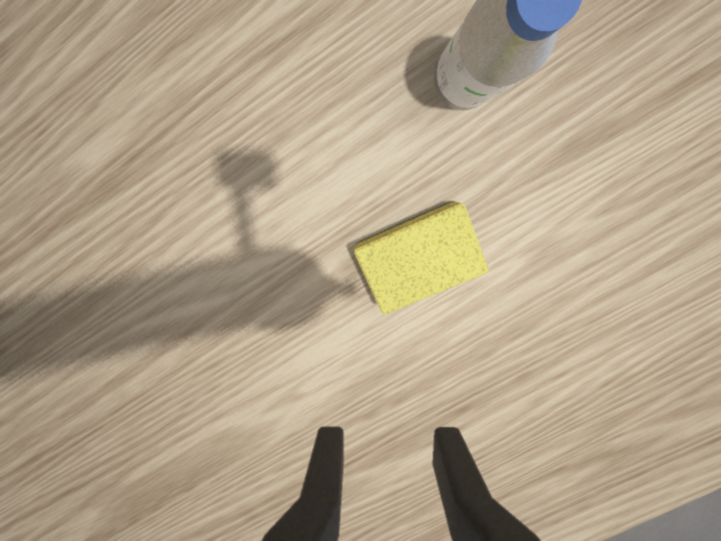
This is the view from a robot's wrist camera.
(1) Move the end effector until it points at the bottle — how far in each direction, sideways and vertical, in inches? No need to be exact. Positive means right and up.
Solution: [+3, +6]
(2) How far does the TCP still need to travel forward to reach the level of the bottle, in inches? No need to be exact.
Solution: 4
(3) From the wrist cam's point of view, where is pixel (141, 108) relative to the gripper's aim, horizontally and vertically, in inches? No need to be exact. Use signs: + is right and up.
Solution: [-8, +6]
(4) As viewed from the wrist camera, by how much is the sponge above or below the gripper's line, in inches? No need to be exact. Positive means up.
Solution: +1
